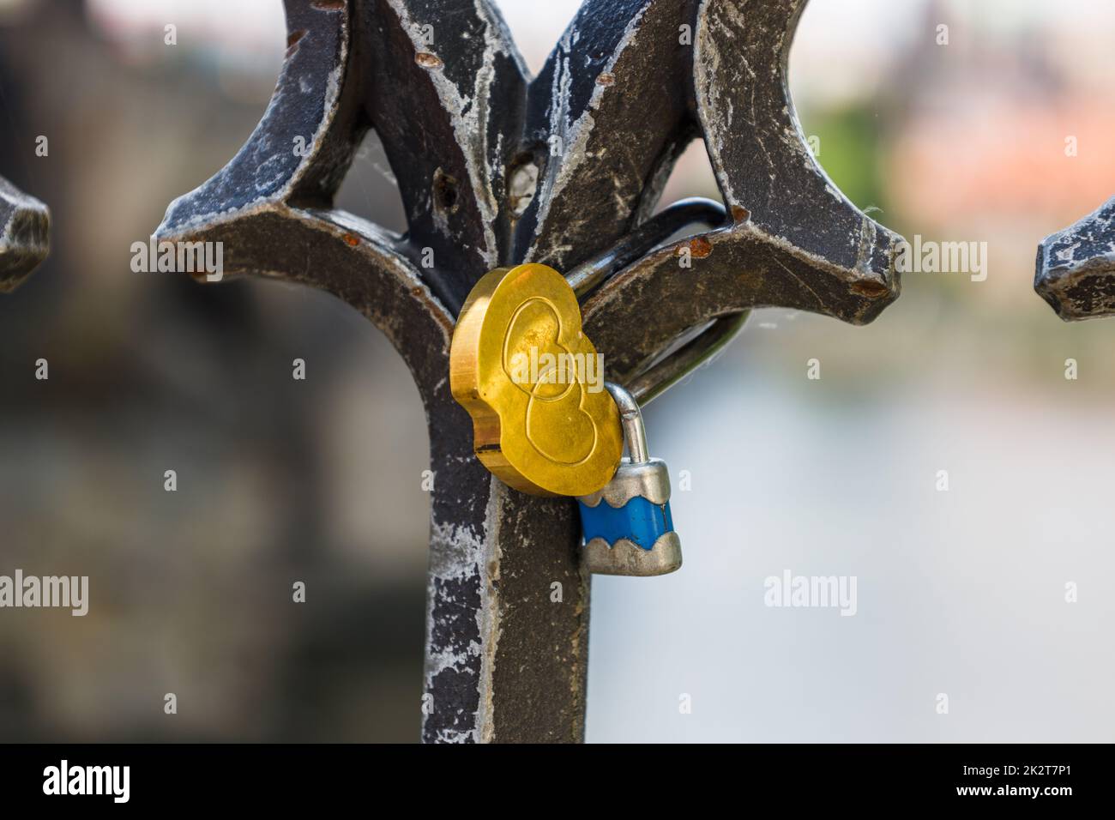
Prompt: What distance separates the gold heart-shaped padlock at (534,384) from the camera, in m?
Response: Estimated at 0.410m.

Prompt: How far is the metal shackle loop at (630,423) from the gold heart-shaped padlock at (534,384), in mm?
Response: Looks like 31mm.

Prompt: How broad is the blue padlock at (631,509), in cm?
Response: roughly 2.2cm

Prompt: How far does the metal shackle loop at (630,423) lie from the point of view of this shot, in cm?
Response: About 42.9cm.

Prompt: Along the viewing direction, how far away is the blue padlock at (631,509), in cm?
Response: Roughly 42.4cm.

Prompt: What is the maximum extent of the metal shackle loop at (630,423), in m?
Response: It comes to about 0.021m.

